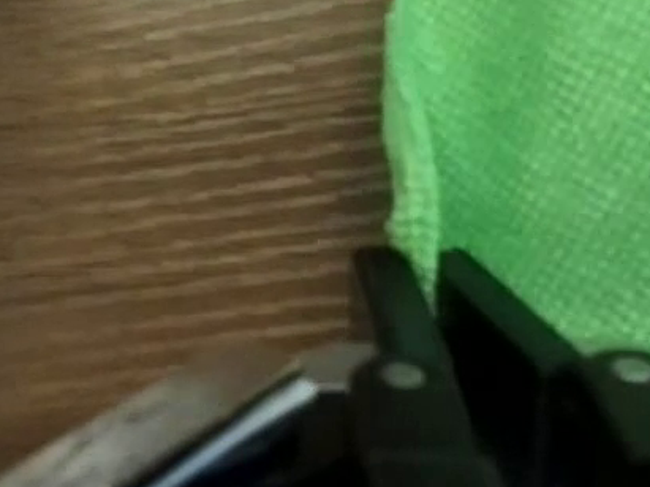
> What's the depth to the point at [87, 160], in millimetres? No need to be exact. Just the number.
198
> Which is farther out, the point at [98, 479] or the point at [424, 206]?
point at [424, 206]
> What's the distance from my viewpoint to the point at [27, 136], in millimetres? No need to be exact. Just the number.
199
